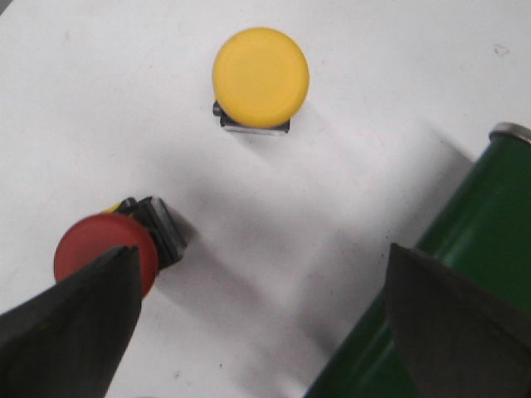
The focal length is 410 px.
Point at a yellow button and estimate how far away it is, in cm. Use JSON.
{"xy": [260, 76], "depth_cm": 16.0}
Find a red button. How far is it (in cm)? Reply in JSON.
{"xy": [98, 232], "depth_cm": 15.7}
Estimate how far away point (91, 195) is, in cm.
23.0
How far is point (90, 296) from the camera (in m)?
0.083
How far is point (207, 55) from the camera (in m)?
0.234
